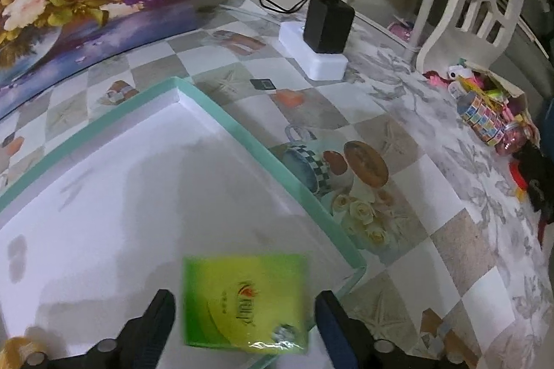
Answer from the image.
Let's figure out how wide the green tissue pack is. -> 2.6 inches.
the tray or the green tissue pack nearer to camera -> The green tissue pack.
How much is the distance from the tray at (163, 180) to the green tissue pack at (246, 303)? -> 4.8 inches.
